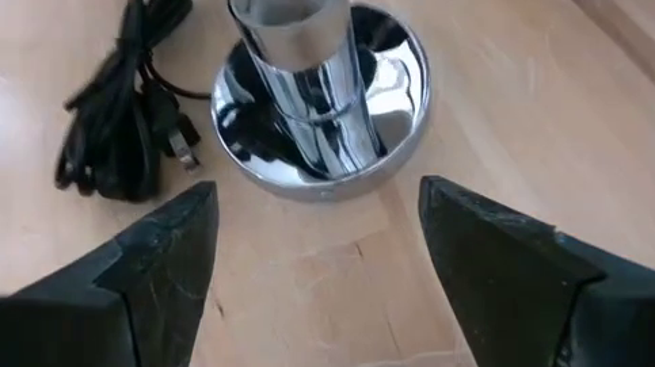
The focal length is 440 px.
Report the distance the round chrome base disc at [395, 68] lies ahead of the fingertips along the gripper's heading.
91 millimeters
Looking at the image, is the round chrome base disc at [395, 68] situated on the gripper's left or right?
right
